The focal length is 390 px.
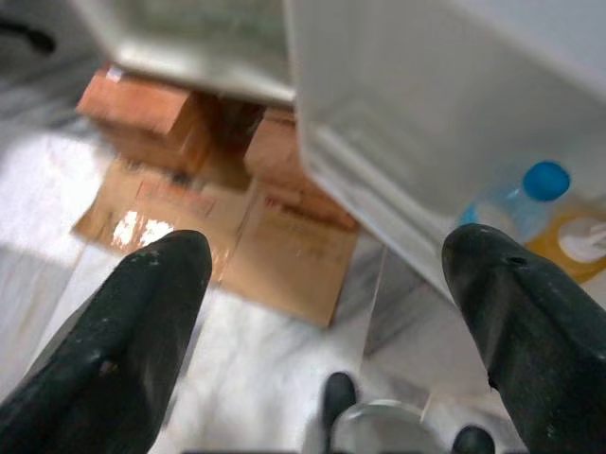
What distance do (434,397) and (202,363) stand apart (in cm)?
42.1

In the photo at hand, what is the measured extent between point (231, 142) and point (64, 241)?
1.343 ft

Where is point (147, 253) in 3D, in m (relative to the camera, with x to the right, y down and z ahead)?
(-0.031, 0.005, 0.078)

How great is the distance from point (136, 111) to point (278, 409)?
0.592 metres

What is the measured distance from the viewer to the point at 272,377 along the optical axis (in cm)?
70.2

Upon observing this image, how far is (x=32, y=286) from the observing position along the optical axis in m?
0.780

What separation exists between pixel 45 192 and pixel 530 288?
3.295 feet

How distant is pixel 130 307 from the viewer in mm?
62

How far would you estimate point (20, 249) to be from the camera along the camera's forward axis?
2.661 ft

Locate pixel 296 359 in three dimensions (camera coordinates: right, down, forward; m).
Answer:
(-0.013, 0.244, 0.711)

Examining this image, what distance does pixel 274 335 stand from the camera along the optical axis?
2.387 feet

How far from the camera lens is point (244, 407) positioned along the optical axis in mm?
686

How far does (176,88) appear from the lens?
0.718 m

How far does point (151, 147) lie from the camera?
2.516 feet

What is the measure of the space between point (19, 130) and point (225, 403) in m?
0.797

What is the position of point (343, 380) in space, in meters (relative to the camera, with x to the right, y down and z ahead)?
(0.060, 0.236, 0.596)

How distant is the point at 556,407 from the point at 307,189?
0.638m

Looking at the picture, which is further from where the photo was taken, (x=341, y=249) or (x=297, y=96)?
(x=341, y=249)

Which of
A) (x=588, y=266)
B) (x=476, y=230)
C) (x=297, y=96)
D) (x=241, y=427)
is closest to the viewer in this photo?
(x=476, y=230)

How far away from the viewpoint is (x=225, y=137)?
88.1 cm

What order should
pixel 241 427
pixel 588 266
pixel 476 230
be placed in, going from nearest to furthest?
1. pixel 476 230
2. pixel 588 266
3. pixel 241 427

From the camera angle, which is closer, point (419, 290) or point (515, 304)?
point (515, 304)

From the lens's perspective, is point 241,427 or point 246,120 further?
point 246,120
